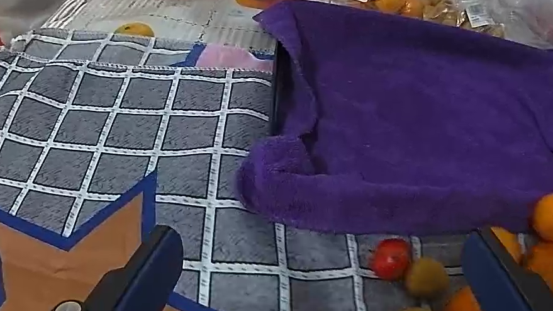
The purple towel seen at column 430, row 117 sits 31.1 centimeters from the camera.
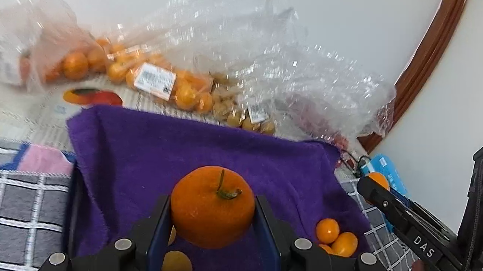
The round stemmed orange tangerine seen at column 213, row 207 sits 9.6 centimeters from the camera.
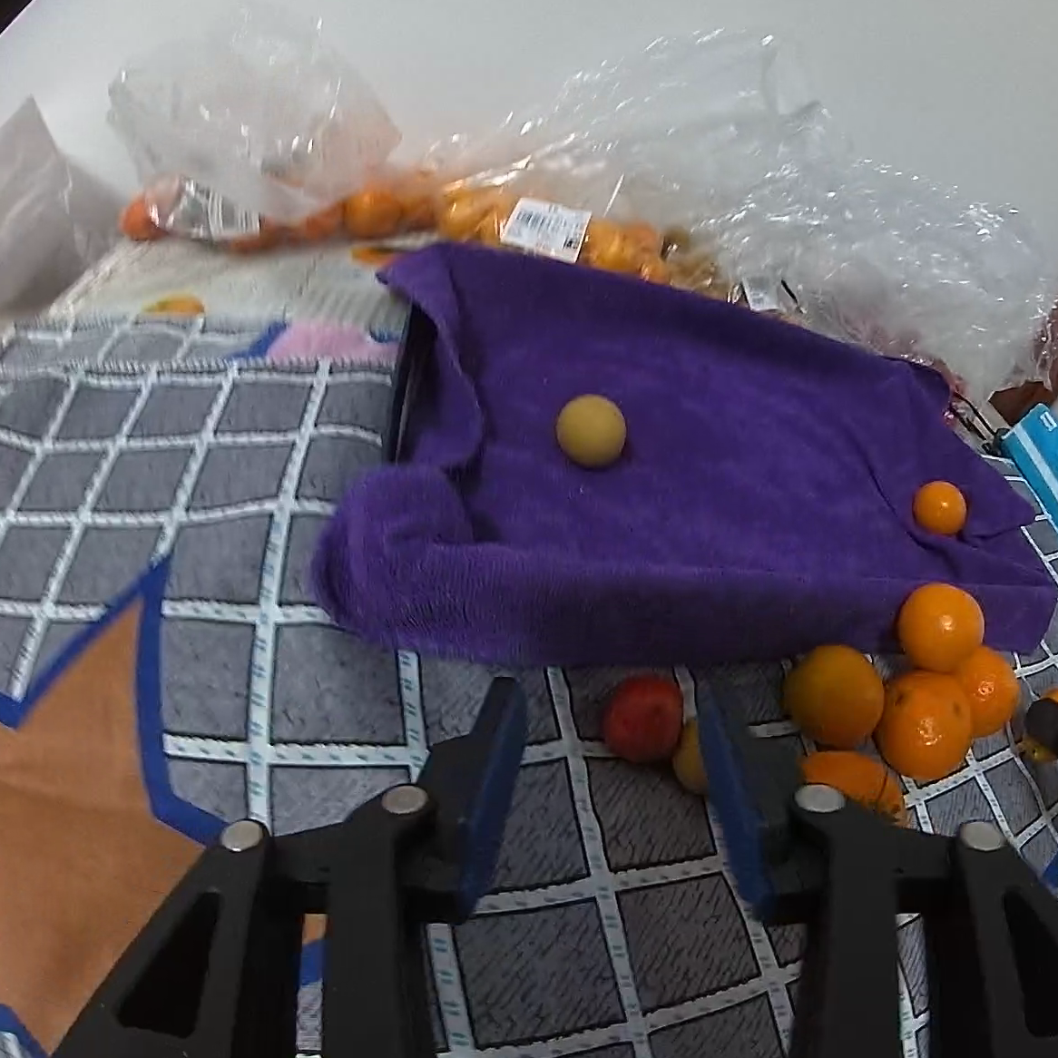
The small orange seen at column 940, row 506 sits 25.8 centimeters from the camera.
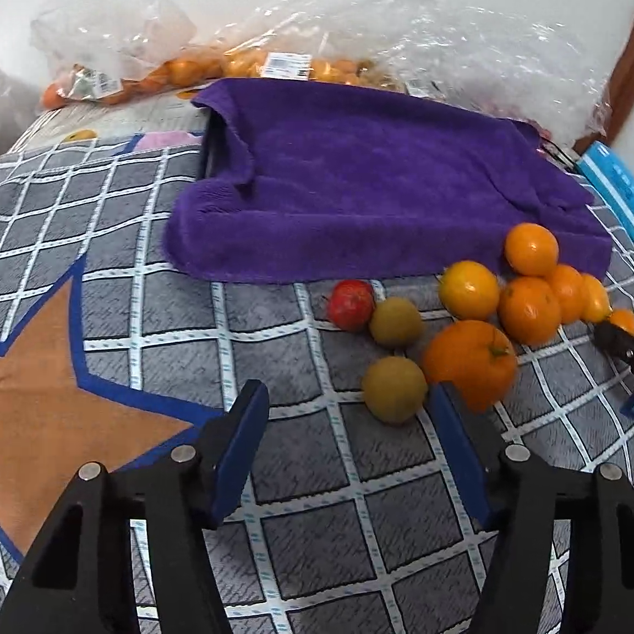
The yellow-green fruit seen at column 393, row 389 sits 13.0 centimeters from the camera.
